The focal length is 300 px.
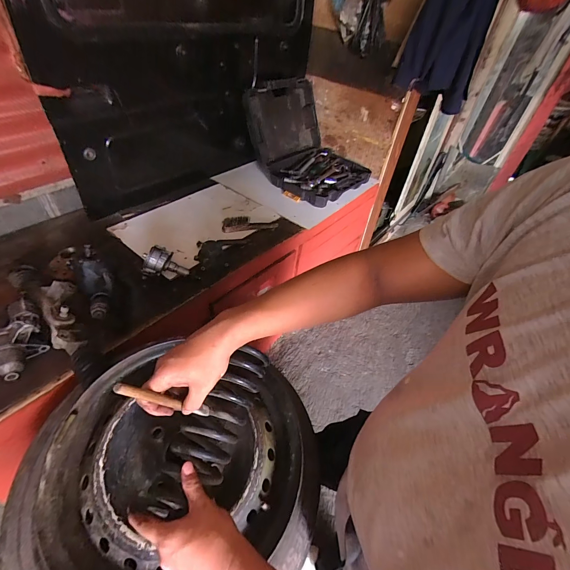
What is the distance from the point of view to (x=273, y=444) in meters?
0.520

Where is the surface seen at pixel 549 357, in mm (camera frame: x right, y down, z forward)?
(163, 45, 184)

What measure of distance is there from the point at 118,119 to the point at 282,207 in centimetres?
65.7

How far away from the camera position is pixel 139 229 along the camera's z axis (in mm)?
1036

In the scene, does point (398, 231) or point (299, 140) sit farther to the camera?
point (398, 231)

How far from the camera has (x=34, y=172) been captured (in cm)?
89.8

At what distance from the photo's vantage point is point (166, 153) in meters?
1.203

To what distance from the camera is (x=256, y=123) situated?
1335 millimetres

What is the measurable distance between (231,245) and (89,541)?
0.781 m

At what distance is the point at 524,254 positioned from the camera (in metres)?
0.226

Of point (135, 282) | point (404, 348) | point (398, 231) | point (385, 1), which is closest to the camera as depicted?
point (135, 282)

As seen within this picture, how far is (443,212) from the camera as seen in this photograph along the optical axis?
242.4 cm

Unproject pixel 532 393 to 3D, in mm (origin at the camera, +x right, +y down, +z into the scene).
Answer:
(156, 69, 188)

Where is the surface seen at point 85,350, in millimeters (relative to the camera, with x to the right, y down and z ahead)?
(-444, 145, 660)

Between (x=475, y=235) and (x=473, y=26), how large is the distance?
1150mm

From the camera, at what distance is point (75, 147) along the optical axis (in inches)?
35.21

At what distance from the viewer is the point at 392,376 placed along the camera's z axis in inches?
58.33

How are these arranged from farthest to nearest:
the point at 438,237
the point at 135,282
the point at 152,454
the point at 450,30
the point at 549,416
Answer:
1. the point at 450,30
2. the point at 135,282
3. the point at 152,454
4. the point at 438,237
5. the point at 549,416

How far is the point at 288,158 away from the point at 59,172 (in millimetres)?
901

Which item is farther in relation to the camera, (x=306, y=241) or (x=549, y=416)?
(x=306, y=241)

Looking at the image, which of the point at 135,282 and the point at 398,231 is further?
the point at 398,231

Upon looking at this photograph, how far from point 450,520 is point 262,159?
1409mm

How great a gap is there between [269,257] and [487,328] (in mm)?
881
